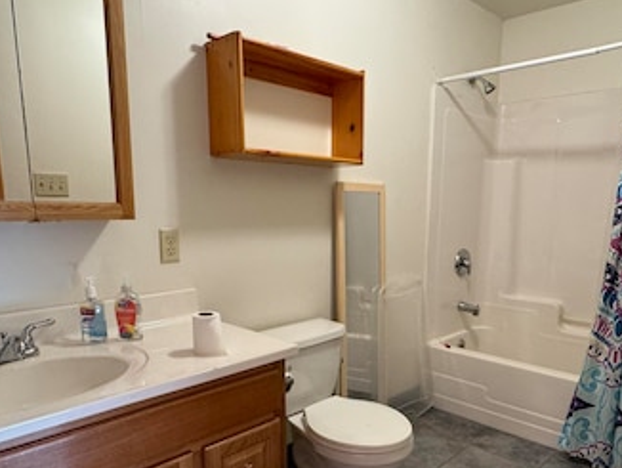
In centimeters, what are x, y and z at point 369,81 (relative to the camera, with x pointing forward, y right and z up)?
(238, 28, 69)

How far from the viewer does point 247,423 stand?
129 centimetres

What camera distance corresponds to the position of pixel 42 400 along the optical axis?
1.25 meters

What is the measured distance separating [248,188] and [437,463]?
153cm

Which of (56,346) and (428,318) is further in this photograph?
(428,318)

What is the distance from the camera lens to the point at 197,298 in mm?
1756

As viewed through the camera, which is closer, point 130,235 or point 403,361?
point 130,235

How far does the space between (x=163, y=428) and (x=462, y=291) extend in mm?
2340

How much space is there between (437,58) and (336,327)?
1.62 metres

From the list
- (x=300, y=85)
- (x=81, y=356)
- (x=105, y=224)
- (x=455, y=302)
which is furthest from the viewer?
(x=455, y=302)

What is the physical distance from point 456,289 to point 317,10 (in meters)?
1.78

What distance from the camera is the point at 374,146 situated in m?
2.44

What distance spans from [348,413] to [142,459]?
88 cm

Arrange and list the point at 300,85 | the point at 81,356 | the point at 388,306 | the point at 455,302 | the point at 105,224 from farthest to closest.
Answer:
the point at 455,302
the point at 388,306
the point at 300,85
the point at 105,224
the point at 81,356

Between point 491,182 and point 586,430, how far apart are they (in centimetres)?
161

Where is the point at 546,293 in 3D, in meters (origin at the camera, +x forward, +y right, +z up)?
(2.89, 1.45, -0.38)

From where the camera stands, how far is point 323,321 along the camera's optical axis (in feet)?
6.88

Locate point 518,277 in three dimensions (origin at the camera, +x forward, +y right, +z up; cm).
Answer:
(301, 132, -30)

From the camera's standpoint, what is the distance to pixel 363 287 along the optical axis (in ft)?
7.85

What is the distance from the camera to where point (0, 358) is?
4.15 ft

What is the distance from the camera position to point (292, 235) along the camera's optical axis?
2.08m

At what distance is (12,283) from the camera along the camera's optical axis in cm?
139
